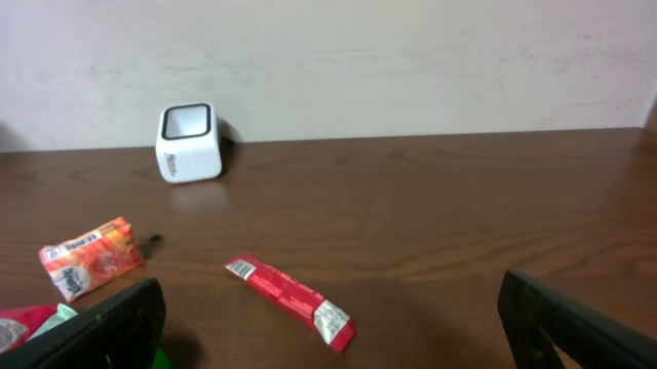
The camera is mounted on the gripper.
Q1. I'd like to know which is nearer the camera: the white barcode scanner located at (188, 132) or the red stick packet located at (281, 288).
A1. the red stick packet

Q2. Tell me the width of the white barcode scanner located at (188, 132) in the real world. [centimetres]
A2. about 8.7 centimetres

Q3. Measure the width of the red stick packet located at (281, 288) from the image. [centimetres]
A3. about 2.4 centimetres

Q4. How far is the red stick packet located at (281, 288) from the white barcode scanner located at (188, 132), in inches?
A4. about 12.5 inches

